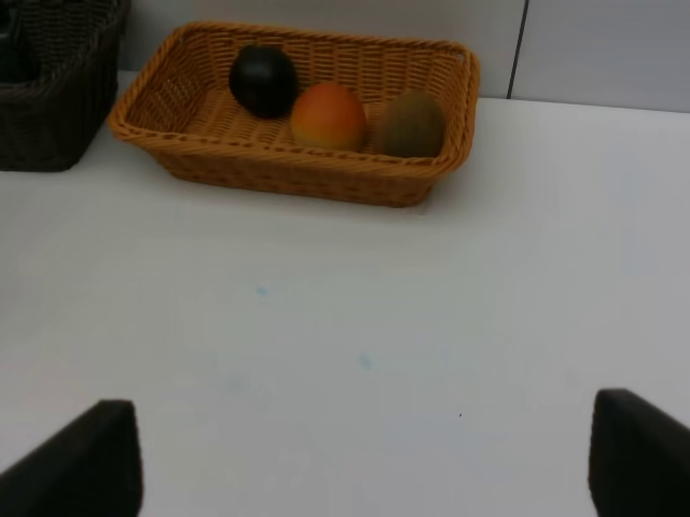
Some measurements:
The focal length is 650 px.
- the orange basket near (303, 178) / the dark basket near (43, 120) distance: 21.7 centimetres
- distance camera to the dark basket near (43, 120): 54.0 centimetres
